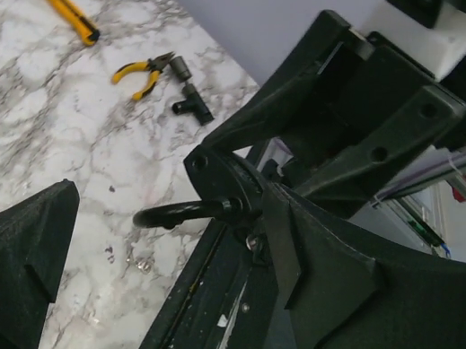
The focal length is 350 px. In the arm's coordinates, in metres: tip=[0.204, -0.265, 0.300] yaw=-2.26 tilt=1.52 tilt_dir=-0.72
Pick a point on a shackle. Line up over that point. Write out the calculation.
Shackle: pixel (182, 212)
Going straight down, the gripper lands at: (27, 312)
Gap right in the picture ≈ 0.021 m
Gap up in the picture ≈ 0.007 m
Picture right, in the arm's axes = (cos(yaw), sin(yaw)) = (cos(-2.26), sin(-2.26)) = (-0.636, -0.772)
Picture up, in the arm's axes = (-sin(yaw), cos(yaw)) = (0.772, -0.636)
Move = gap right · picture right + gap up · picture up = 0.021 · (-0.636, -0.772) + 0.007 · (0.772, -0.636) = (-0.008, -0.021) m
Target = tip + move = (0.204, -0.265) + (-0.008, -0.021) = (0.196, -0.286) m
Distance to move = √((-0.008)² + (-0.021)²) = 0.022 m
Lined up before moving (within 0.02 m)? 0.022 ≥ 0.02, so no
